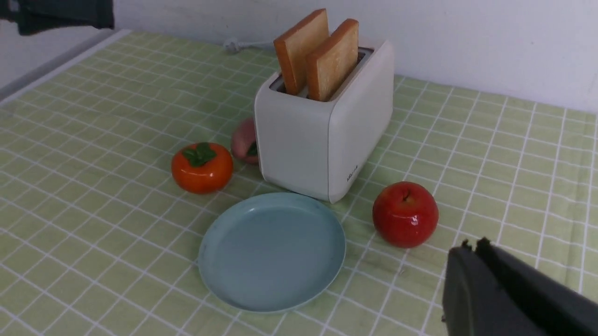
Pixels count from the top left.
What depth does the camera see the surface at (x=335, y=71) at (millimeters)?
524mm
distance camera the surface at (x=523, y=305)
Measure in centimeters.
8.4cm
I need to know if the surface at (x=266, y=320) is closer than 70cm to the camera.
yes
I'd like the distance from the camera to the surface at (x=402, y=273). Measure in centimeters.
52.1cm
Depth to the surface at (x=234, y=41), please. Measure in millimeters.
1012mm
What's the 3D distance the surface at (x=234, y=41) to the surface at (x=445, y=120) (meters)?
0.544m
